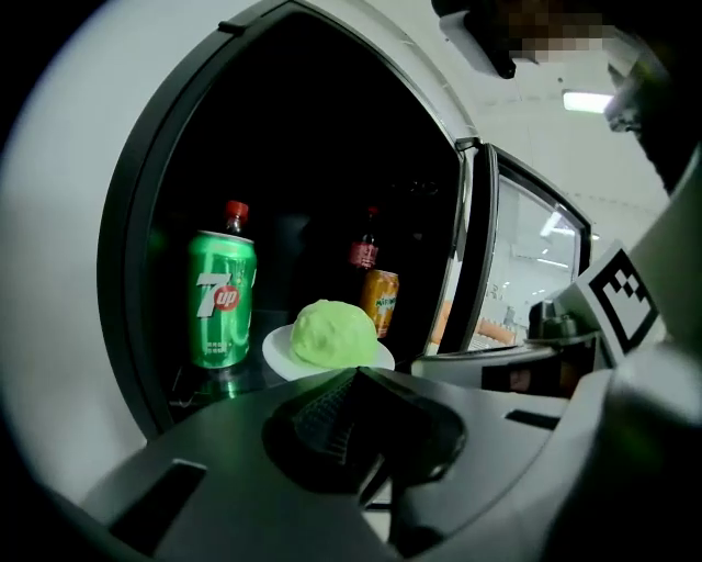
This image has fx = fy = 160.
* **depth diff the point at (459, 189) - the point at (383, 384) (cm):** 16.6
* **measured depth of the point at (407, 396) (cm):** 6.0
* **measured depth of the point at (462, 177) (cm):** 23.9
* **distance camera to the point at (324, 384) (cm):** 7.5
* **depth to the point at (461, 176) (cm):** 23.8
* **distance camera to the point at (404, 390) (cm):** 6.7
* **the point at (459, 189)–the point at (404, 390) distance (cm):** 32.3
